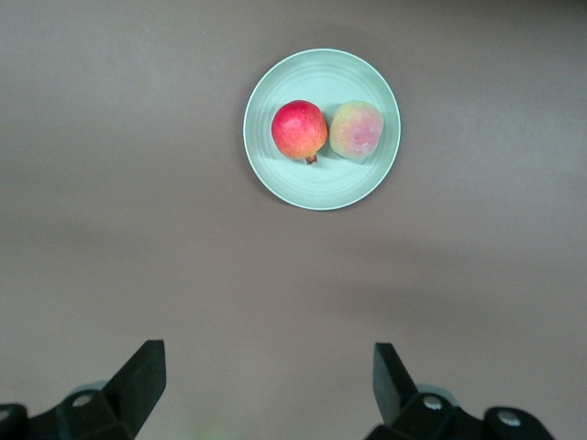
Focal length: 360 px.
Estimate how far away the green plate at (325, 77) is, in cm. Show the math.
Physical span ≈ 22.6 cm
Opposite edges: (265, 185), (378, 73)
Span in pixels = √((378 - 265)² + (185 - 73)²) = 159 px
Distance = focal length · physical span / span in pixels = 360 · 22.6 / 159 = 51.2 cm
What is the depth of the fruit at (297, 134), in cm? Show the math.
Physical span ≈ 7.6 cm
Opposite edges: (287, 156), (312, 103)
Span in pixels = √((312 - 287)² + (156 - 103)²) = 59 px
Distance = focal length · physical span / span in pixels = 360 · 7.6 / 59 = 46.4 cm
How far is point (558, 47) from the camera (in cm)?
50.7
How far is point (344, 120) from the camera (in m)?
0.469
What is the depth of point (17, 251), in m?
0.563
